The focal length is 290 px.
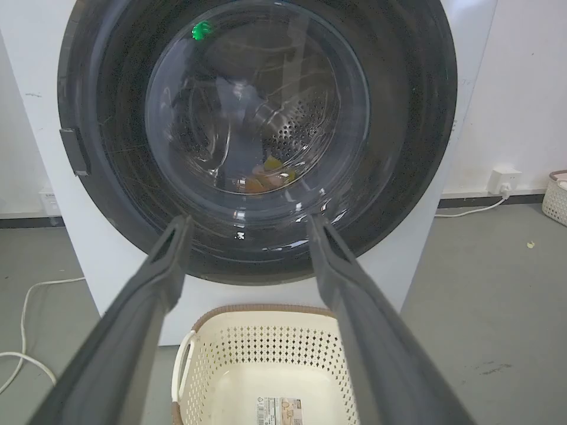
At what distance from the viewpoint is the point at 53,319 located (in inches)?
25.82

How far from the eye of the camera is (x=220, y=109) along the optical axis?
404mm

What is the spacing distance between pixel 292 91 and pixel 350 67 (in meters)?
0.08

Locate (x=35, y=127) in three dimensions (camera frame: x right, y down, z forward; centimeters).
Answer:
(-32.8, -11.3, 34.0)

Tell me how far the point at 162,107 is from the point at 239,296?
13.97 inches

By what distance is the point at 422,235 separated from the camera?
52.7cm

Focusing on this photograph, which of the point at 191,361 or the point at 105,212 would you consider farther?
the point at 191,361

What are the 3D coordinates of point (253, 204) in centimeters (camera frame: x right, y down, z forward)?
(-5.0, -1.3, 48.0)

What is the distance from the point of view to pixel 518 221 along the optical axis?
3.691 feet

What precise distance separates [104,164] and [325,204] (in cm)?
32.4

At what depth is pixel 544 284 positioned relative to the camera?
2.771ft

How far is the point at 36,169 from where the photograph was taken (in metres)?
0.88

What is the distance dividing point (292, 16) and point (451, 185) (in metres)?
1.02

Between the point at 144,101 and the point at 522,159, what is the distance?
133.4 cm

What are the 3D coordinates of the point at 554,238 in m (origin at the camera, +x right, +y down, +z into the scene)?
(0.924, 0.090, 1.036)

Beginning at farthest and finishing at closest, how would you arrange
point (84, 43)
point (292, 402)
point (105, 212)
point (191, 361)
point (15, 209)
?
point (15, 209) → point (292, 402) → point (191, 361) → point (105, 212) → point (84, 43)

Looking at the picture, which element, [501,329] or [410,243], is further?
[501,329]

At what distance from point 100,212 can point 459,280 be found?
90.9cm

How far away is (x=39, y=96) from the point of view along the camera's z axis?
1.061 feet

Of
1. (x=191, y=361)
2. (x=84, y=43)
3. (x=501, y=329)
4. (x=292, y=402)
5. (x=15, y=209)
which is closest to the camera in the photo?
(x=84, y=43)

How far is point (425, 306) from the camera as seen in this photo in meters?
0.77

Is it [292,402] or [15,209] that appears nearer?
[292,402]

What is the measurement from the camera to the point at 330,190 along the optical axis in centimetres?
46.8
